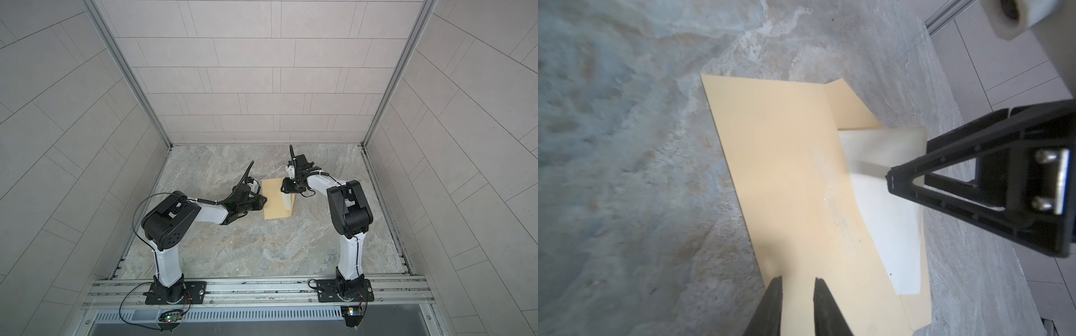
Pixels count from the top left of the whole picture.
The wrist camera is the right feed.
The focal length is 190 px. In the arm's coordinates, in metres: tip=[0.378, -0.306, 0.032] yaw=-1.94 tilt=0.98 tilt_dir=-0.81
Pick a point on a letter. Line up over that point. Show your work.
Letter: at (887, 221)
Spot straight below the gripper: (777, 283)
Gap right in the image ≈ 0.103 m
Gap up in the image ≈ 0.040 m
Image right, in the arm's axes = (cos(yaw), sin(yaw)) = (cos(-1.94), sin(-1.94)) = (-0.361, -0.933)
Image up, in the arm's axes = (-sin(yaw), cos(yaw)) = (0.933, -0.361)
Move = gap right × image right + gap up × image up = 0.103 × (-0.361, -0.933) + 0.040 × (0.933, -0.361) = (0.000, -0.111) m
Target = tip + move = (0.378, -0.306) + (0.000, -0.111) = (0.378, -0.417) m
Distance to move = √(0.000² + (-0.111)²) = 0.111 m
Lined up before moving (within 0.02 m)? 0.111 ≥ 0.02, so no
